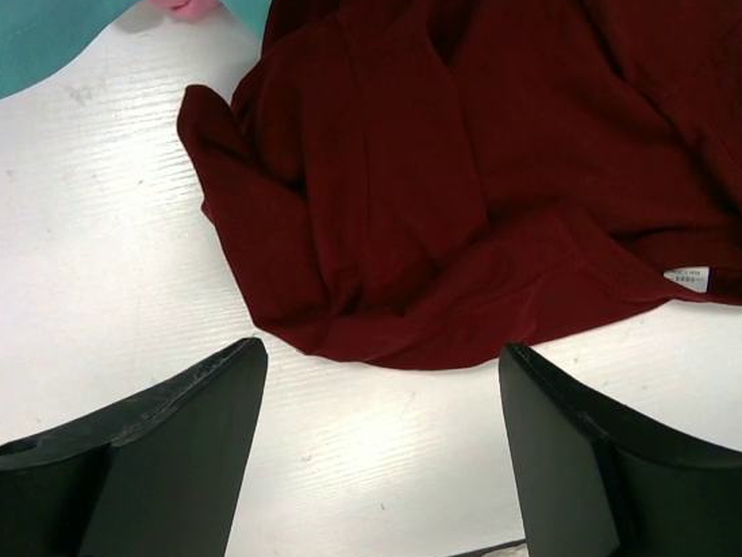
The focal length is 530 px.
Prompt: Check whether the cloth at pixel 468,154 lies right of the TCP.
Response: Yes.

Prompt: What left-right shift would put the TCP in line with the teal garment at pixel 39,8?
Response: Left 103 millimeters.

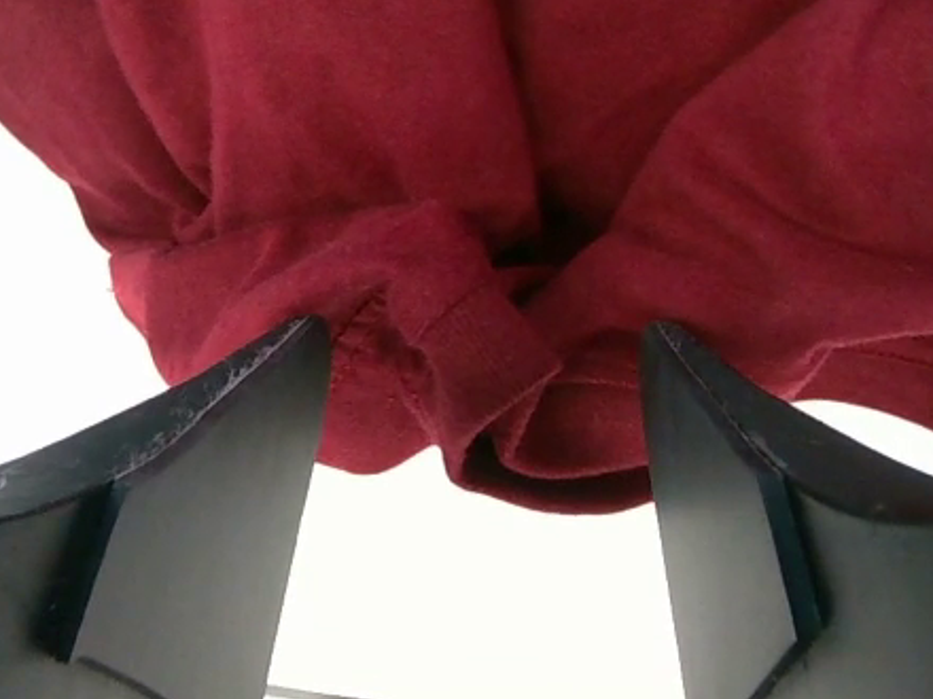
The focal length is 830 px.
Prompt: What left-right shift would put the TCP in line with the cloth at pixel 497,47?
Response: Right 3 millimeters.

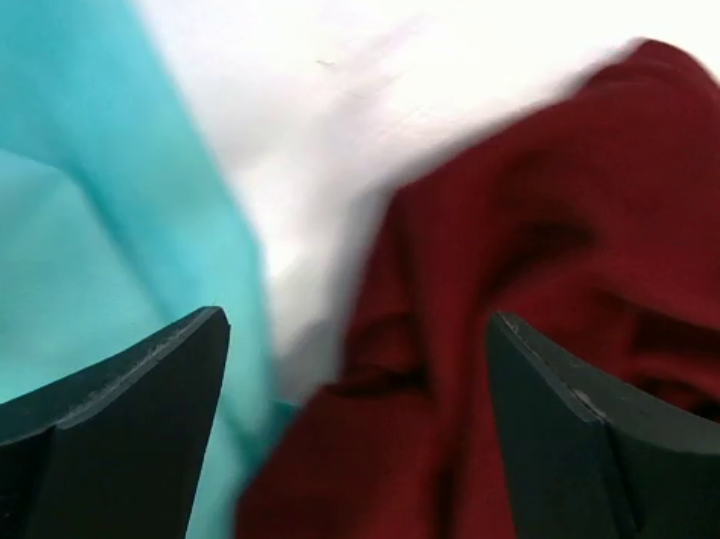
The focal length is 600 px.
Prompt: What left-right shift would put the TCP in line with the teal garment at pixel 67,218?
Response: Left 88 millimeters.

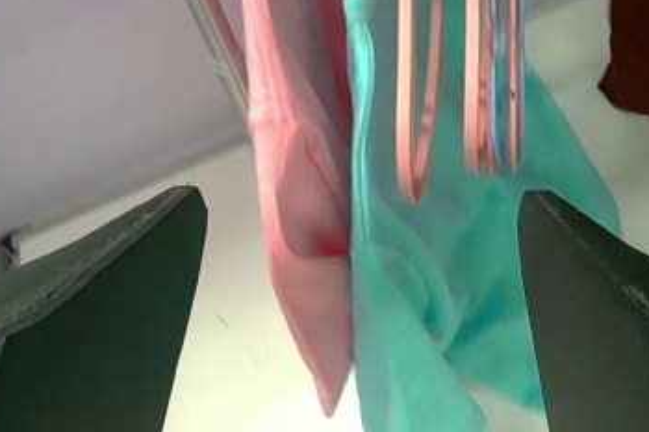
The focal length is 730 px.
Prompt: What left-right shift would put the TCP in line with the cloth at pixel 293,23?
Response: Left 45 millimeters.

